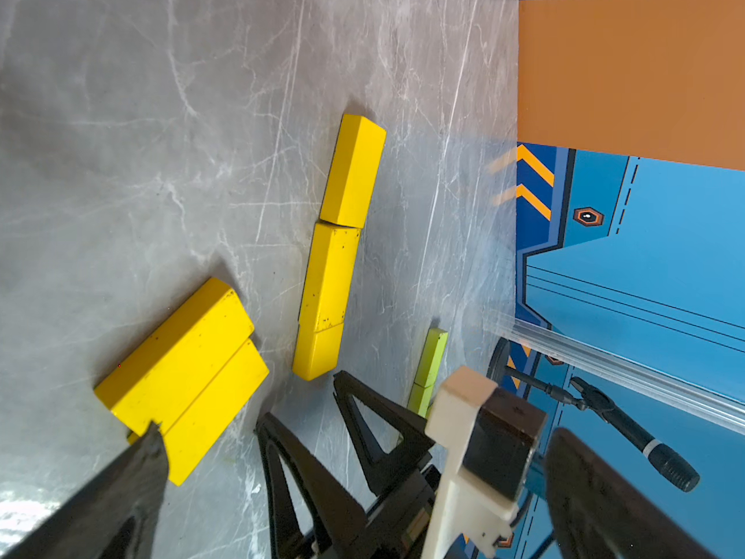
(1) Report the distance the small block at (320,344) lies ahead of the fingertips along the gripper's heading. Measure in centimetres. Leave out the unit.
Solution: 12.0
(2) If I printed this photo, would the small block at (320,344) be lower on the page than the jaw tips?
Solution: no
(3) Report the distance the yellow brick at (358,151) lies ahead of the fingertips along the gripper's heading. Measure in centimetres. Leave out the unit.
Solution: 15.9
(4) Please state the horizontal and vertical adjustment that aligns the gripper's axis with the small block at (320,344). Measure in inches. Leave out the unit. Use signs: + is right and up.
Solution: (-0.9, -3.0)
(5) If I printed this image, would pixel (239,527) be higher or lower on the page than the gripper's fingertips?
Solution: lower
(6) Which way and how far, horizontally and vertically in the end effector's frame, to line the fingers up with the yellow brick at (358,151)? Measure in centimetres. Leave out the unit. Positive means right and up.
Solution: (-0.1, 2.5)
